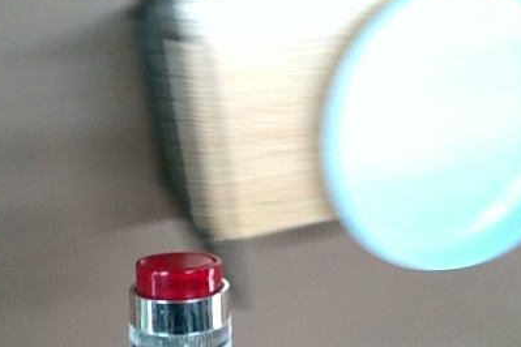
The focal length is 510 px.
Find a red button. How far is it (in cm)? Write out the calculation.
Position in the image: (166, 275)
Endpoints: (136, 276), (221, 276)
Size in the image = 221 - 136 = 85 px
Actual size: about 2.3 cm
Distance = focal length * actual size / size in the image = 510 * 2.3 / 85 = 13.8 cm
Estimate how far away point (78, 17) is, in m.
0.408
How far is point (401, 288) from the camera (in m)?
0.561
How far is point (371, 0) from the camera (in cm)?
28.7
